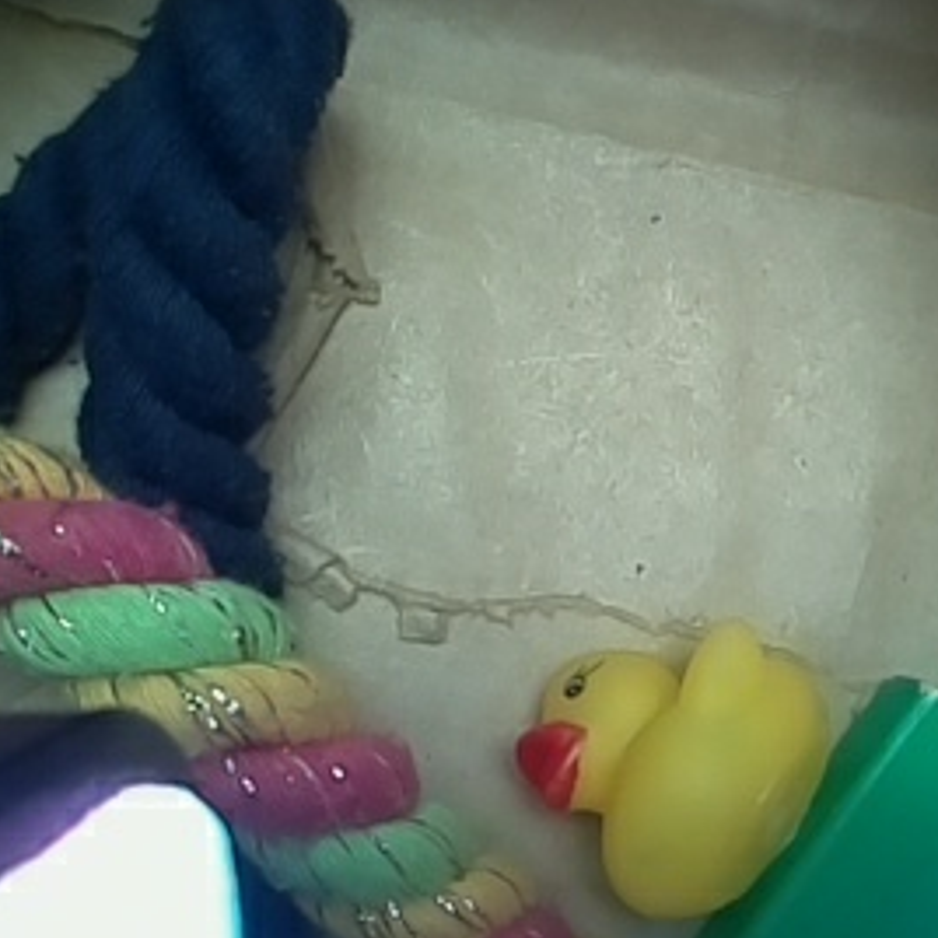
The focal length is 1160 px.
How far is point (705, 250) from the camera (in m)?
0.15
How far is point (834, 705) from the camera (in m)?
0.14
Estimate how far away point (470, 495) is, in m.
0.14
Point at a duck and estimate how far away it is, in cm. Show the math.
Position in the image: (701, 764)
Opposite edges: (610, 653), (773, 859)
Apparent span = sqrt((773 - 610)**2 + (859 - 653)**2) = 263 px
Real span ~ 2.9 cm
Distance from the camera = focal length * real span / apparent span = 1160 * 2.9 / 263 = 12.8 cm
